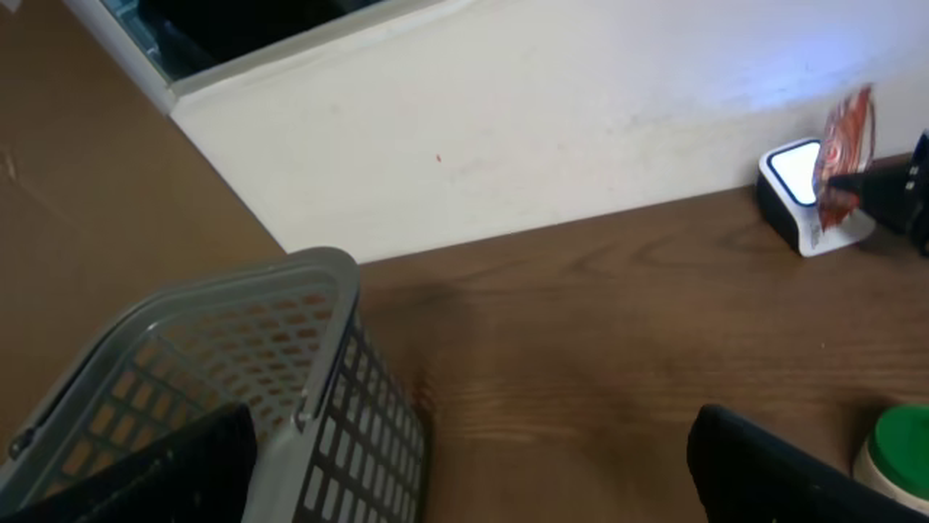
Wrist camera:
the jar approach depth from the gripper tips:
6.6 inches
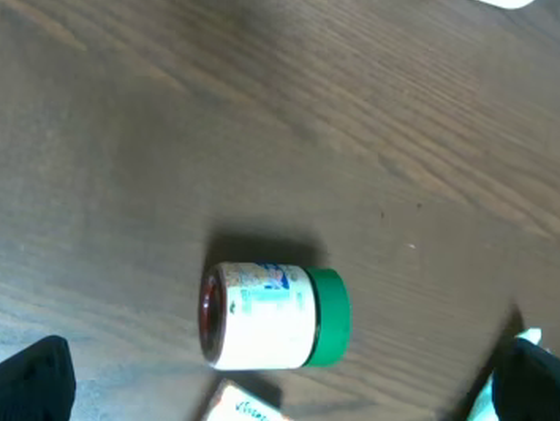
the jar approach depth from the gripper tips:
6.8 inches
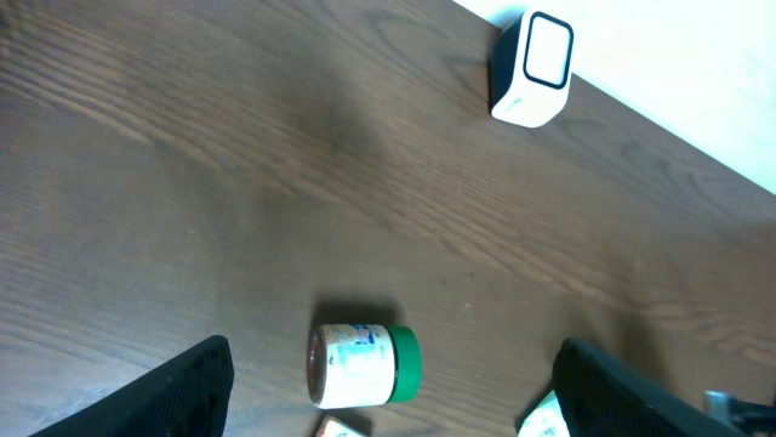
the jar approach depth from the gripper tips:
6.3 inches
